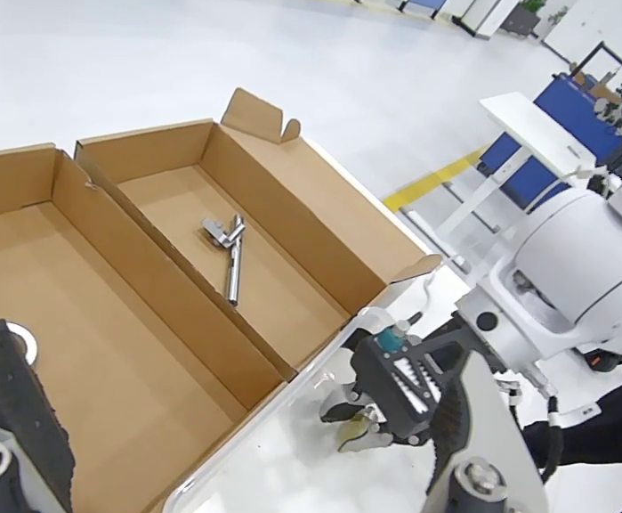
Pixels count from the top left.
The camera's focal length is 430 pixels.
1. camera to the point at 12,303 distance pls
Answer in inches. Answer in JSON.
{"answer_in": 12.7}
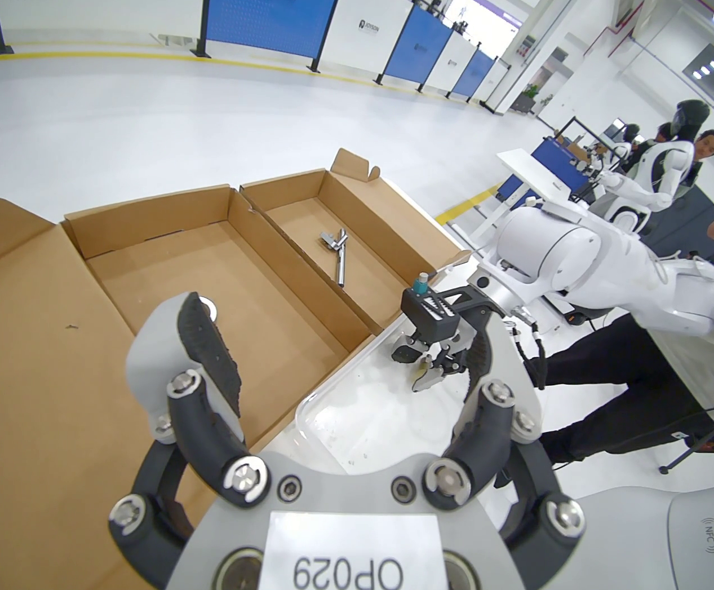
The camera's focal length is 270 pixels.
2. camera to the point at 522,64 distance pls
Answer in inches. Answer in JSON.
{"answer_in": 184.9}
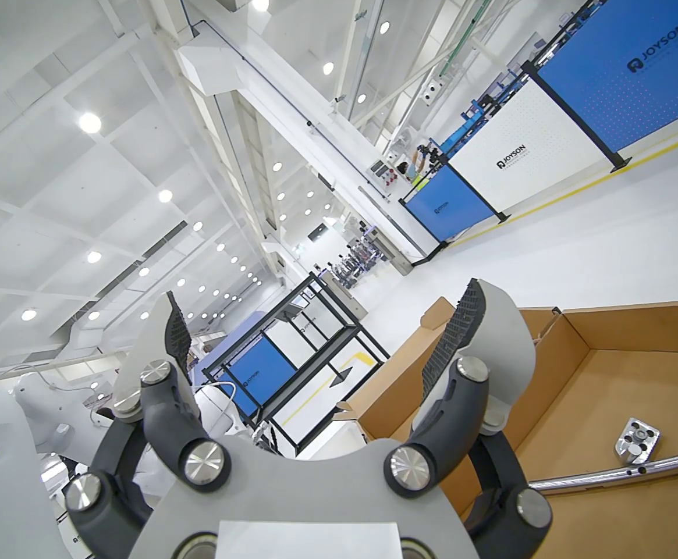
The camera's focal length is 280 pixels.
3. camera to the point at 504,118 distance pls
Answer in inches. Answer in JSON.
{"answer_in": 95.8}
